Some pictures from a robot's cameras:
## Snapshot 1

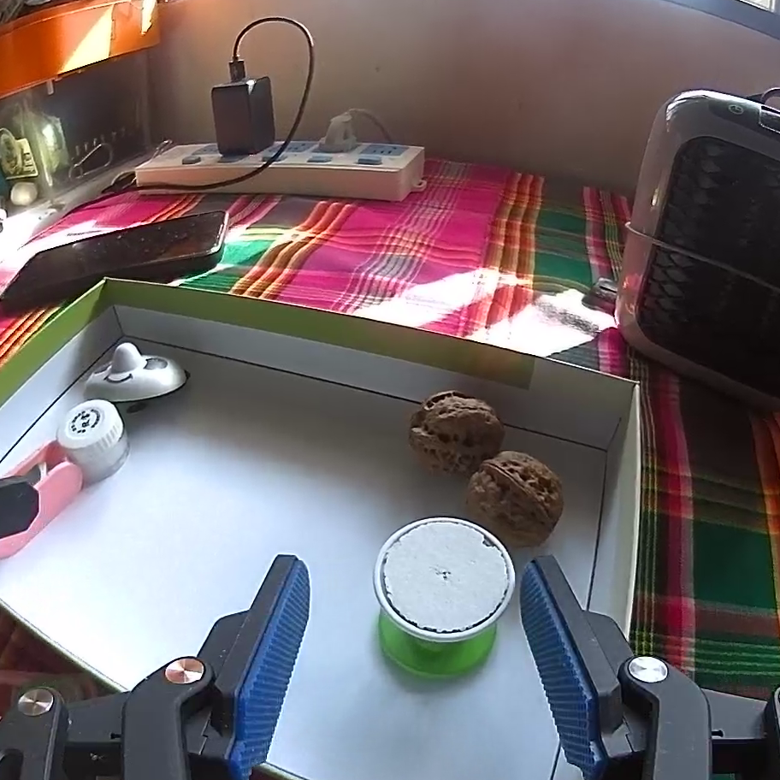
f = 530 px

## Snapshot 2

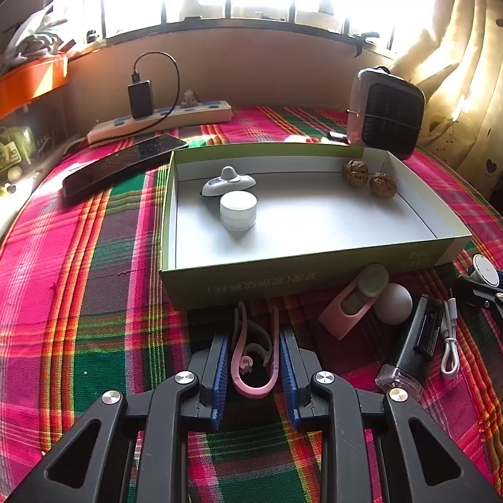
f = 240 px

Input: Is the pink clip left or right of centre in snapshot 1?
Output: left
